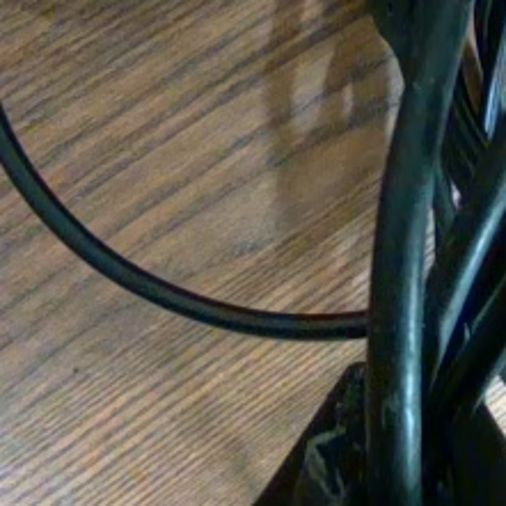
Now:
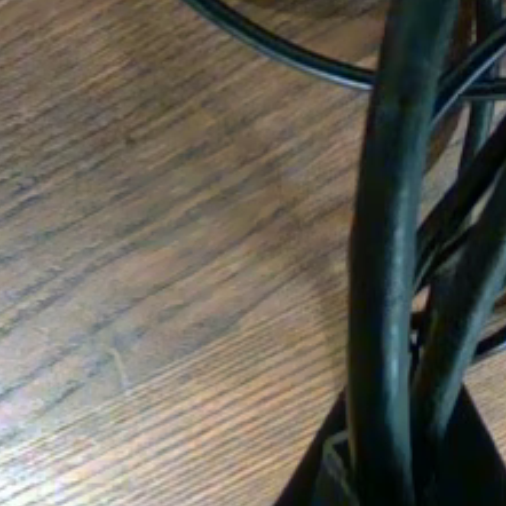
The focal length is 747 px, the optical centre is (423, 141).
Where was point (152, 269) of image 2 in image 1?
out of view
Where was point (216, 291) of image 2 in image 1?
out of view
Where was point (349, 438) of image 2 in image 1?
on the gripper
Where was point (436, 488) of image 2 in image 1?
on the gripper
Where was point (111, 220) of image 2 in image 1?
out of view
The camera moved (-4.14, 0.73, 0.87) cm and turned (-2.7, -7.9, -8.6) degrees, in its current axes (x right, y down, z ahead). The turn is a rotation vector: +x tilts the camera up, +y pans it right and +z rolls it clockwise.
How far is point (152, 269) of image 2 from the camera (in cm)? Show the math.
Same point in image 1: out of view, so can't triangulate
Estimated depth ≈ 12.1 cm
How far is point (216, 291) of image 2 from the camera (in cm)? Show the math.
Same point in image 1: out of view, so can't triangulate
Estimated depth ≈ 12.6 cm
